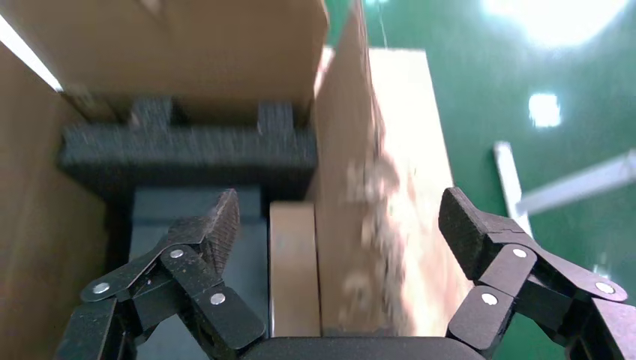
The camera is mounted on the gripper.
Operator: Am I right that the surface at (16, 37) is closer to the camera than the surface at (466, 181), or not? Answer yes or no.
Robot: Yes
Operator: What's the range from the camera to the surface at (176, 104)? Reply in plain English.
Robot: That's 0.37 meters.
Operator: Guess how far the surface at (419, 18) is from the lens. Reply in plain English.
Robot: About 1.41 meters from the camera.
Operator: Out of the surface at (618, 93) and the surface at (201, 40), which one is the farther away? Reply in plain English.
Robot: The farther one is the surface at (618, 93).
